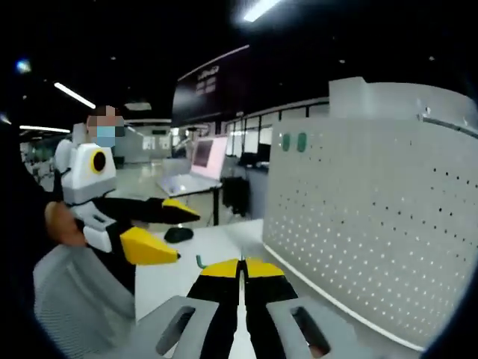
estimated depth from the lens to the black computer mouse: 17.4 inches
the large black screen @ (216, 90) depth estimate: 24.4 inches
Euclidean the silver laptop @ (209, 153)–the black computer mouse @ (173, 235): 19.9 inches
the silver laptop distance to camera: 32.6 inches
